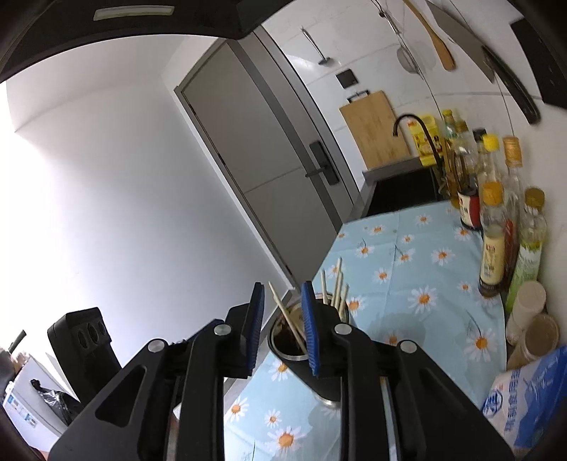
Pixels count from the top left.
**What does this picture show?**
It shows a tilted view of a kitchen counter with bottles, hanging utensils and a dark container of sticks, seen past a black gripper.

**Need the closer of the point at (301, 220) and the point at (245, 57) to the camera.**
The point at (245, 57).

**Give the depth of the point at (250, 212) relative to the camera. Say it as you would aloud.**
One hundred seventy-six centimetres.

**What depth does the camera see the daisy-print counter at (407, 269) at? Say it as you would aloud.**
Forty-three centimetres.

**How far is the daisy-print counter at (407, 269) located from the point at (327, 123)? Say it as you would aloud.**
Ninety-three centimetres.

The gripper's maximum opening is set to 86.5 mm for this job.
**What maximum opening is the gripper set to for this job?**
86.5 mm

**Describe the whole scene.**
A tilted view shows a kitchen counter with a light blue daisy-print covering, a row of bottles along the right side and a dark container holding light-coloured sticks near the middle. Utensils hang on the white tiled wall above, with a wooden board leaning near a dark tap, and a grey door stands to the left. Black gripper parts fill much of the lower foreground.

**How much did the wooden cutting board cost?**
The photo can't show what the cutting board cost.

